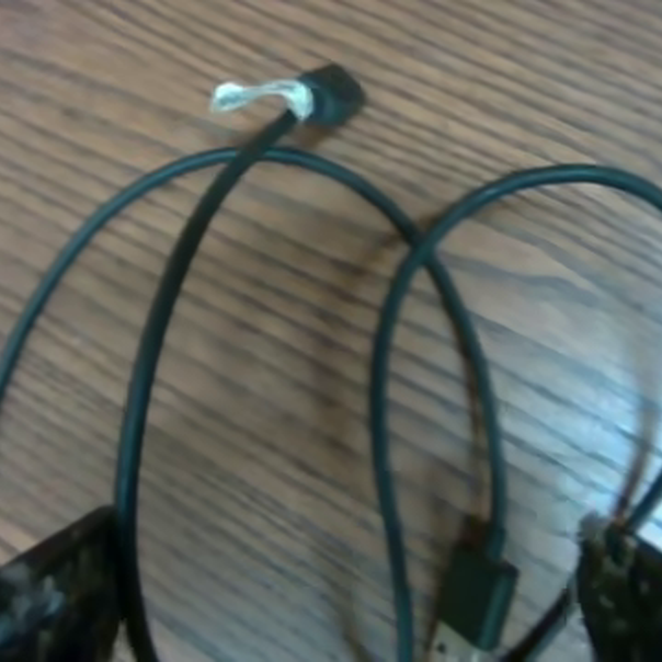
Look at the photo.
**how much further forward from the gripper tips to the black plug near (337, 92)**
94 mm

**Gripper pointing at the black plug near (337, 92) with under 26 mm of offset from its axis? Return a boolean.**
false

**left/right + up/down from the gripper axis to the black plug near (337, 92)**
6 mm left, 60 mm up

